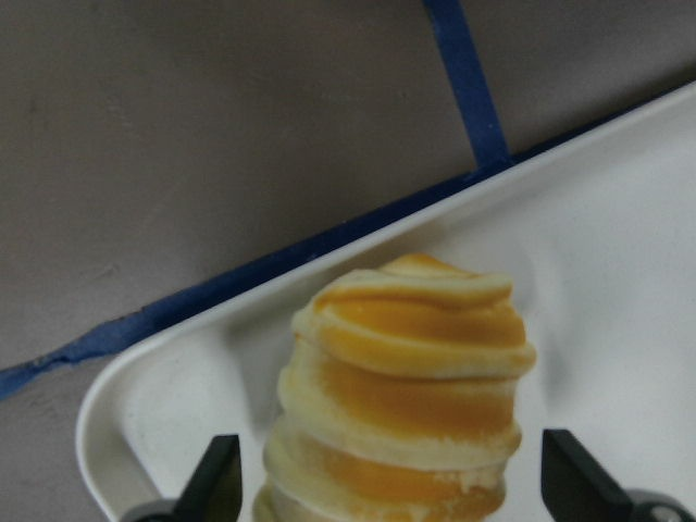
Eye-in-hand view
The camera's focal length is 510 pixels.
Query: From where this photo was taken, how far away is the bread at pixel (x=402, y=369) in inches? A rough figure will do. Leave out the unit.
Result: 5
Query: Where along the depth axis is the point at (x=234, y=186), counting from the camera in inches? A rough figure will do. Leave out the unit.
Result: 6
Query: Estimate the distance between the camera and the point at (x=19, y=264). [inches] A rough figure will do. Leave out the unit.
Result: 6
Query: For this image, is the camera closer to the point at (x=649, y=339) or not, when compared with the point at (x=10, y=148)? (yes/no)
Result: No.
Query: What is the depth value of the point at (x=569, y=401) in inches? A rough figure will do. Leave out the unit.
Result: 7
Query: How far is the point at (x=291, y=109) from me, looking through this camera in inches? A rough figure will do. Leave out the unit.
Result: 6
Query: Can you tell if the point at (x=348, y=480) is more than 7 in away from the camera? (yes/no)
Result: No.
